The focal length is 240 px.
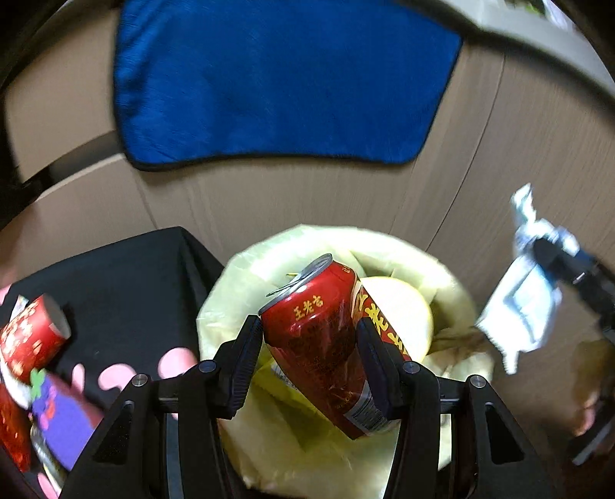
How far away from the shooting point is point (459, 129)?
0.254 metres

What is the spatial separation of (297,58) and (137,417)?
255mm

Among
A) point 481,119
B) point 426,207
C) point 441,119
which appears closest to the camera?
point 481,119

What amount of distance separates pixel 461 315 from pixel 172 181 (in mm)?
310

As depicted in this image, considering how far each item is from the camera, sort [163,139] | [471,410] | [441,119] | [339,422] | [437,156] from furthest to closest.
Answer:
[437,156] → [441,119] → [163,139] → [339,422] → [471,410]

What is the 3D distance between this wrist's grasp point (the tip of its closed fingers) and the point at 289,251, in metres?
0.088

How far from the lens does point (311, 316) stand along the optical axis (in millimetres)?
97

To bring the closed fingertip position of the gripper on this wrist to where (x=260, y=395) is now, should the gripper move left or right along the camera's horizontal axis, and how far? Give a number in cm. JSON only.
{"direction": "left", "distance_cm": 2.9}

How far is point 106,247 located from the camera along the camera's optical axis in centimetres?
20.1

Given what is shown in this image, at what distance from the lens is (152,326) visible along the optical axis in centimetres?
15.8

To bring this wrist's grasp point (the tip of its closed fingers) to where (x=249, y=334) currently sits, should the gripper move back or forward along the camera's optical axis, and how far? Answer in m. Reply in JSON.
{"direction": "back", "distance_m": 0.035}

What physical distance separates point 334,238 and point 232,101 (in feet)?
0.527

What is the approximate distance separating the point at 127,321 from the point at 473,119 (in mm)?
465

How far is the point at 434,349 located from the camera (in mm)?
180

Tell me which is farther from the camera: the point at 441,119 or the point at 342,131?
the point at 441,119

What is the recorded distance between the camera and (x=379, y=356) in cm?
8.1

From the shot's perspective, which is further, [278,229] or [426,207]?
[426,207]

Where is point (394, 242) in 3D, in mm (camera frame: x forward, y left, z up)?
(226, -86, 18)

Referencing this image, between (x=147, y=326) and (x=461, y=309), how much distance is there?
273 millimetres

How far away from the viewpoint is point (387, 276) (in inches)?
8.84

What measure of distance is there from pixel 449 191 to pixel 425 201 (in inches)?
2.28

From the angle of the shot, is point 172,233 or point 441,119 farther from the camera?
point 441,119

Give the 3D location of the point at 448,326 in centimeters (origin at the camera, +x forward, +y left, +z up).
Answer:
(18.5, -13.0, -6.2)

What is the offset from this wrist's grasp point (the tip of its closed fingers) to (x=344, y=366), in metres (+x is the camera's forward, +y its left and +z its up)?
(-0.030, -0.017, -0.014)

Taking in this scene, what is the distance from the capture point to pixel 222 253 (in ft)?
0.994

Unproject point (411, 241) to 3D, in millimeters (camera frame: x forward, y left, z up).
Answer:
(431, -202, 35)

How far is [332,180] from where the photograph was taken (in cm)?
28.4
